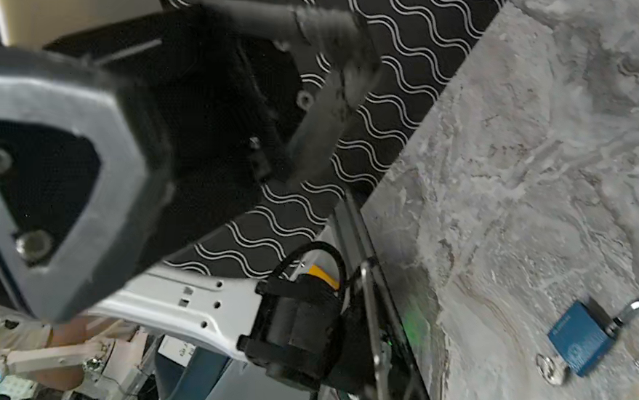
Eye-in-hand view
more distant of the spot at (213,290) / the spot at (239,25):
the spot at (213,290)
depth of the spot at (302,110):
171 millimeters
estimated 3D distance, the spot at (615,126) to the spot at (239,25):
361 millimeters
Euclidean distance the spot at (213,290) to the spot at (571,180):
337 millimeters
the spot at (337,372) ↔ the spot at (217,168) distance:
363 millimeters
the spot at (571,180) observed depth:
403 millimeters
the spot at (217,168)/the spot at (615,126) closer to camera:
the spot at (217,168)
